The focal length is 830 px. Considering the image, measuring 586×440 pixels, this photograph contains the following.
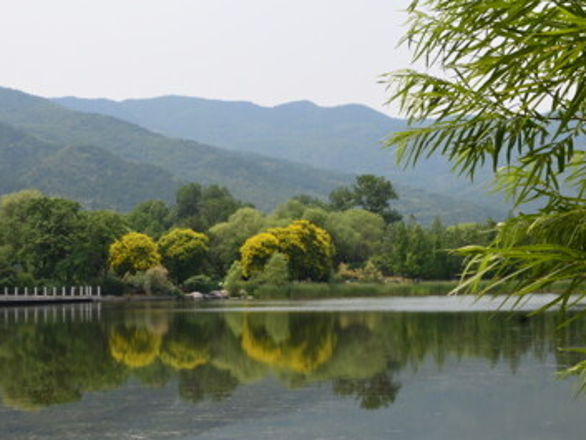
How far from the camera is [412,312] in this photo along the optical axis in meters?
52.2

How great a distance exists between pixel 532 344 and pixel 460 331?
678cm

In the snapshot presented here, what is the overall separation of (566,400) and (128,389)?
9305mm

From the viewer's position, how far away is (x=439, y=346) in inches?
1112

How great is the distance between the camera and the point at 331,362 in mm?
23456

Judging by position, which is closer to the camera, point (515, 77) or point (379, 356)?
point (515, 77)

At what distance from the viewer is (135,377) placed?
20.5 m

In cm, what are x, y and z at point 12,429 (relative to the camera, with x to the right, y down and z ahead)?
(-478, 356, 1382)

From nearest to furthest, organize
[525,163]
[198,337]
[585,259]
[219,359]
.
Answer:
[585,259], [525,163], [219,359], [198,337]

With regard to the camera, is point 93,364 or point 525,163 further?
point 93,364

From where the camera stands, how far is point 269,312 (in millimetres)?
54929

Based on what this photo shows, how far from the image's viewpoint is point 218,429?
44.7 ft

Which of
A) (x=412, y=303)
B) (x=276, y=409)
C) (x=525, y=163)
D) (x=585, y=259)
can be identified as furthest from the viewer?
(x=412, y=303)

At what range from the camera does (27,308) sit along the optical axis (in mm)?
71285

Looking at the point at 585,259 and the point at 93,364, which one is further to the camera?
the point at 93,364

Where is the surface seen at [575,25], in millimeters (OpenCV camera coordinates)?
(1606, -1104, 4871)

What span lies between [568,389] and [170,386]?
8819 mm

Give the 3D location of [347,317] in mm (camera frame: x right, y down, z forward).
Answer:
(3078, 5527, 46815)

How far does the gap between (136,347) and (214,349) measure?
3041 mm

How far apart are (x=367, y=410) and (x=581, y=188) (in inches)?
326

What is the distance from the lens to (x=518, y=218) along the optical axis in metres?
6.72

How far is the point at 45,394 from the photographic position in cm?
1779

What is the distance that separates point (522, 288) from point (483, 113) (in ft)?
6.55
